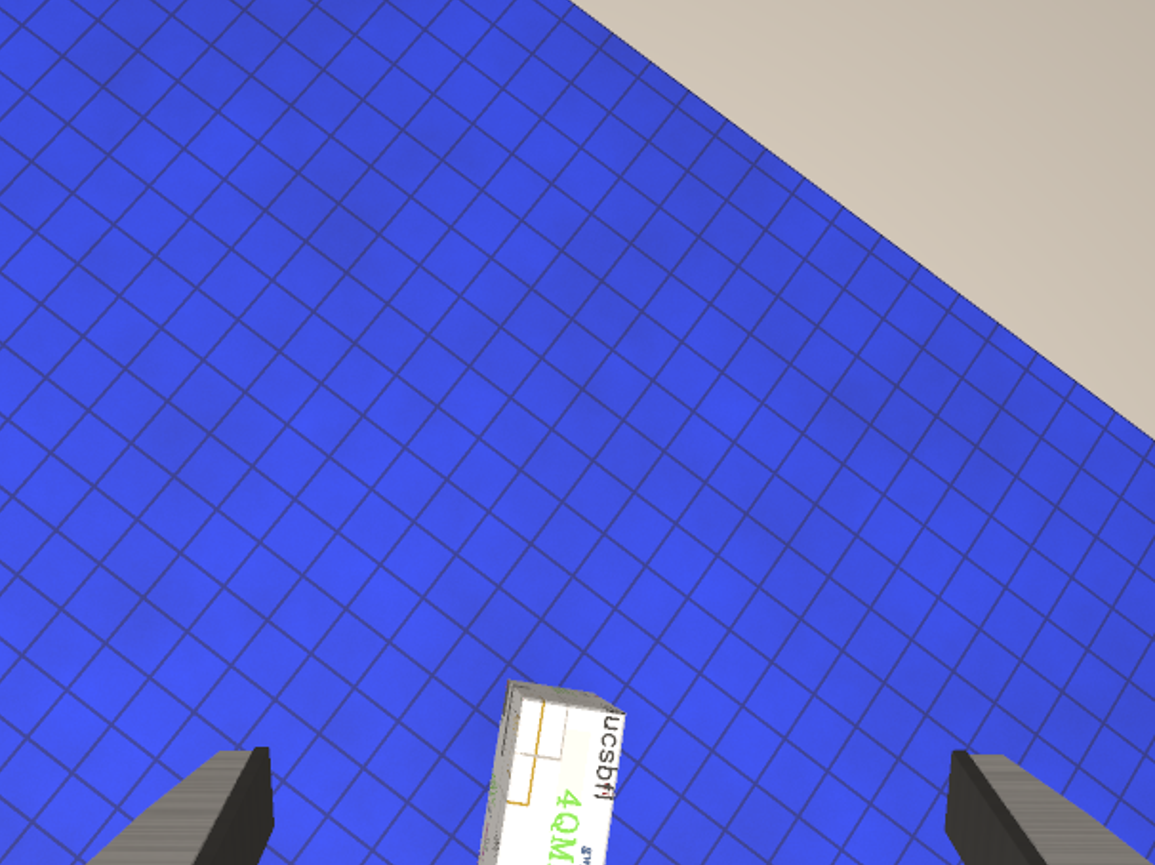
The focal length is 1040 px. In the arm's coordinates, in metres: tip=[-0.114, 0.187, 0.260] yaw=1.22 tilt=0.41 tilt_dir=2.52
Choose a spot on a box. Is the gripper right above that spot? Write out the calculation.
Box: pixel (551, 778)
Going straight down, the gripper lands at: (479, 646)
Error right in the picture ≈ 0.018 m
Error up in the picture ≈ -0.034 m
Picture right, in the arm's axes = (cos(yaw), sin(yaw)) = (cos(1.22), sin(1.22)) = (0.344, 0.939)
Picture up, in the arm's axes = (-sin(yaw), cos(yaw)) = (-0.939, 0.344)
Move = error right * picture right + error up * picture up = 0.018 * (0.344, 0.939) + (-0.034) * (-0.939, 0.344) = (0.038, 0.005) m
Target = tip + move = (-0.114, 0.187) + (0.038, 0.005) = (-0.076, 0.192) m
Length of the move = sqrt(0.038^2 + 0.005^2) = 0.038 m
Lined up (within 0.02 m)? 0.038 >= 0.02, so no
